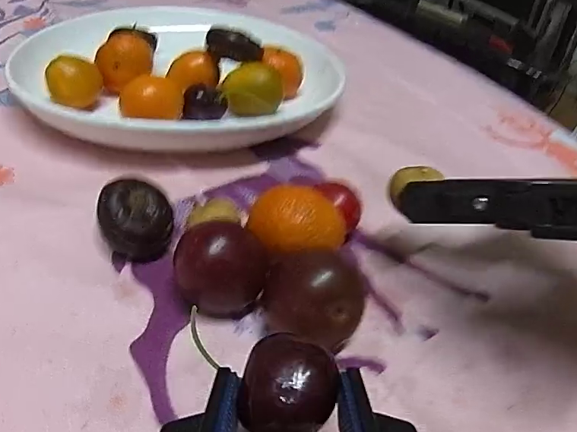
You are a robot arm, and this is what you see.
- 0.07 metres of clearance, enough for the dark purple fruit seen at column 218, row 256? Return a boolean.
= True
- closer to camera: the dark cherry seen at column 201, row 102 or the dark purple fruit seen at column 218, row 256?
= dark purple fruit
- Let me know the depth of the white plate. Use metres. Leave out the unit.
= 0.399
